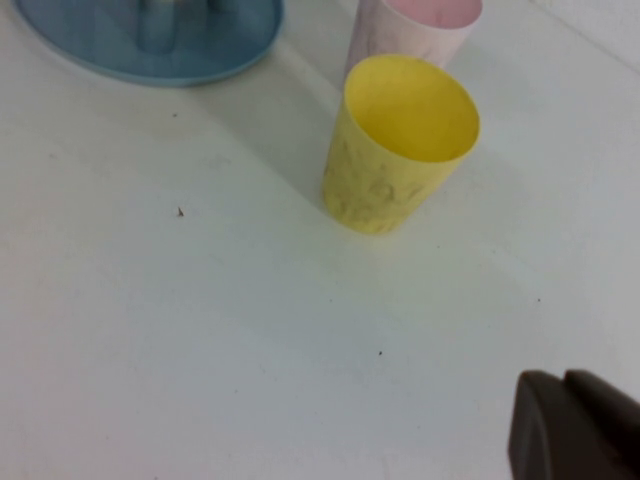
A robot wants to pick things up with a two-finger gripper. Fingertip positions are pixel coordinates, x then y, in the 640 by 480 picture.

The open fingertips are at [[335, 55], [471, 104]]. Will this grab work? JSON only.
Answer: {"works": false, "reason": "slips"}

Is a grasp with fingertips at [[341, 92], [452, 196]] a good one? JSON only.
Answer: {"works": true}

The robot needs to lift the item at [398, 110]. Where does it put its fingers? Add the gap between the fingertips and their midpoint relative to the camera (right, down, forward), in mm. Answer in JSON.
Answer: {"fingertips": [[324, 105], [464, 181]], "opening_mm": 90, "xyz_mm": [43, -62, 344]}

